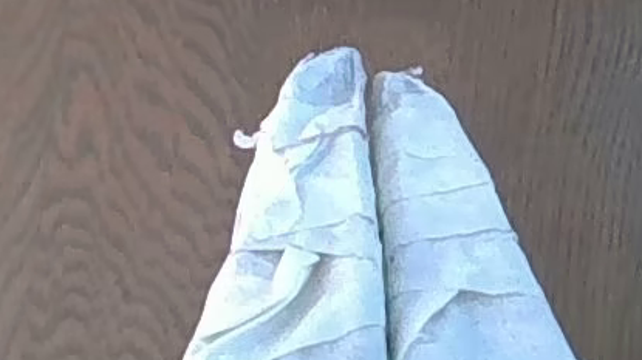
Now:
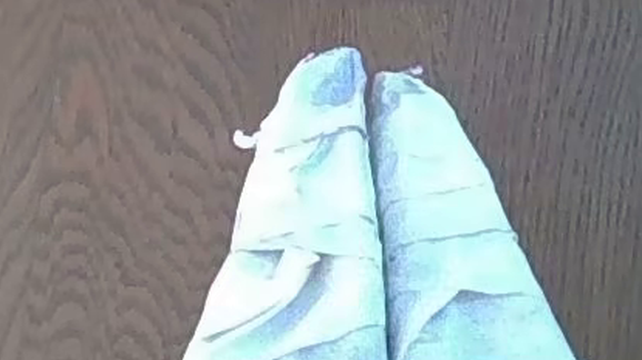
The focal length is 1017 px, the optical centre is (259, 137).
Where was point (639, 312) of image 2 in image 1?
out of view
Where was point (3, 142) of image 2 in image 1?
[5, 159]
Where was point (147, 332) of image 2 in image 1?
[148, 350]
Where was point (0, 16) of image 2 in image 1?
[2, 31]
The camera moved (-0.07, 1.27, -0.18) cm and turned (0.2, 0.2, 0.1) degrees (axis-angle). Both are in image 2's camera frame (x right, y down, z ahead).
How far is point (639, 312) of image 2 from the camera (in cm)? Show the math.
In image 1: out of view, so can't triangulate
Depth by eye ≈ 63.4 cm
